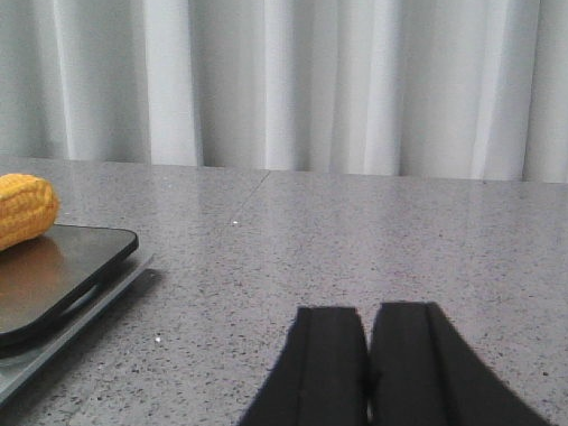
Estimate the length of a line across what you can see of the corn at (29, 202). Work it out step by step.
Real span ≈ 4.1 cm
Opposite edges: (29, 175), (29, 239)
Span in the image = 239 - 175 = 64 px
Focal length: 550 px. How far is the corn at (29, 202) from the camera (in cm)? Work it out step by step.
Depth = focal length × real span / span in the image = 550 × 4.1 / 64 = 35.2 cm
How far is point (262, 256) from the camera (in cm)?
45.4
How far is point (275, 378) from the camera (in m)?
0.082
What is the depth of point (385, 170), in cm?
71.6
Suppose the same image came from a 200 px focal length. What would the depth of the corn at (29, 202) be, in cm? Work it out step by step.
Depth = focal length × real span / span in the image = 200 × 4.1 / 64 = 12.8 cm
